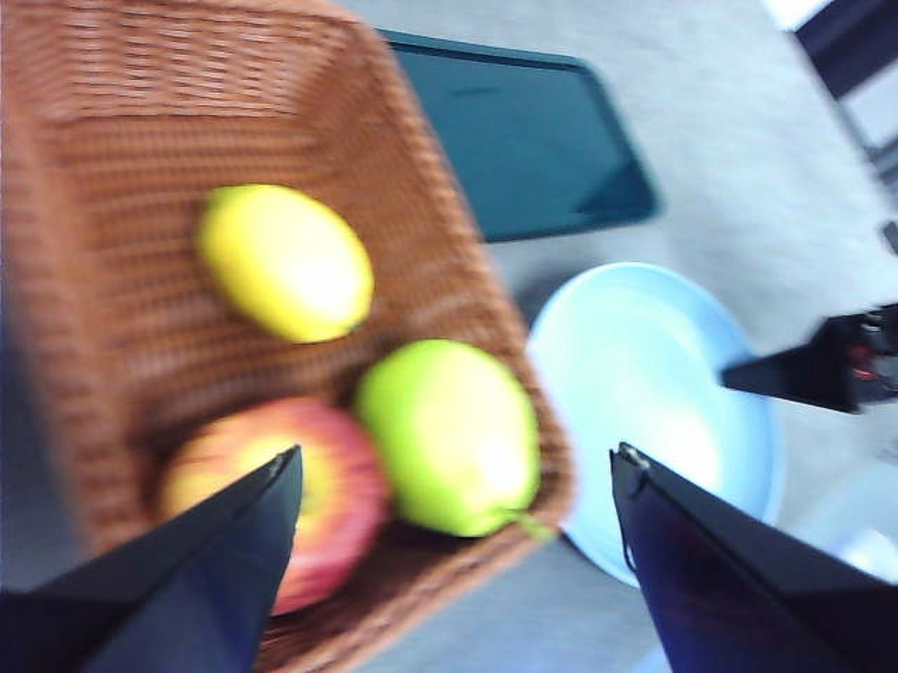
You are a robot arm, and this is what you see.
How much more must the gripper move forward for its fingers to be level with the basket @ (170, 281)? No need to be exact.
17 centimetres.
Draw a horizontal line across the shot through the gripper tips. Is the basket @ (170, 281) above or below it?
Above.
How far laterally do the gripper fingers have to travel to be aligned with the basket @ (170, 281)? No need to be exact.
13 centimetres to the left.
